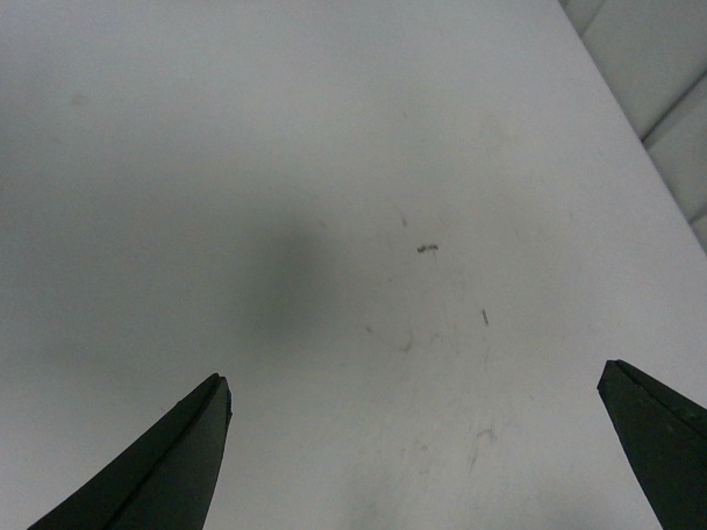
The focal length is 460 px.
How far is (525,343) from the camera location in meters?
0.28

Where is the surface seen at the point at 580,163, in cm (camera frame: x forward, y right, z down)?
(39.0, 19.3, -8.6)

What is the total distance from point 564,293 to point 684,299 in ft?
0.36

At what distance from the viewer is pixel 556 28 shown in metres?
0.49

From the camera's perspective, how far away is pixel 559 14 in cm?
51.1

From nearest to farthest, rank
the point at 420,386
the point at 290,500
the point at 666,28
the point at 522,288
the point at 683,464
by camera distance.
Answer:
the point at 683,464
the point at 290,500
the point at 420,386
the point at 522,288
the point at 666,28

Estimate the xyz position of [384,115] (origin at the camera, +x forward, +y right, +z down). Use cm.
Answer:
(35.4, 2.4, -11.4)

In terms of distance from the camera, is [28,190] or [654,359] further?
[654,359]

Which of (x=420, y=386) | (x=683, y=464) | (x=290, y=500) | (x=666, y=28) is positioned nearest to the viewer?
(x=683, y=464)

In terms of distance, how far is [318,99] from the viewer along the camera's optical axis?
343 mm

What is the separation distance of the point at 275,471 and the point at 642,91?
0.43 m

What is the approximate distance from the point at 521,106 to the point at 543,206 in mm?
111

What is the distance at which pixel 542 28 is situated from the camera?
0.48m

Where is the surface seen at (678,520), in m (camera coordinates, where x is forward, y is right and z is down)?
(0.078, 0.056, 0.044)

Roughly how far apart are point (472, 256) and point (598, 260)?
0.11 m

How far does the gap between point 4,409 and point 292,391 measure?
0.411ft

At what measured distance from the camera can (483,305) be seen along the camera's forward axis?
28.9 centimetres

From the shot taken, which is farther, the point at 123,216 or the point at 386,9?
the point at 386,9

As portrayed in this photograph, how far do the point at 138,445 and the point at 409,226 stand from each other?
0.25 m

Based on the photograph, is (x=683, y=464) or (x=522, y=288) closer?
(x=683, y=464)

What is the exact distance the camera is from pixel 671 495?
7.9 cm

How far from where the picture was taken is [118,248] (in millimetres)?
248

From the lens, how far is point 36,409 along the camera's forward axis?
8.00 inches
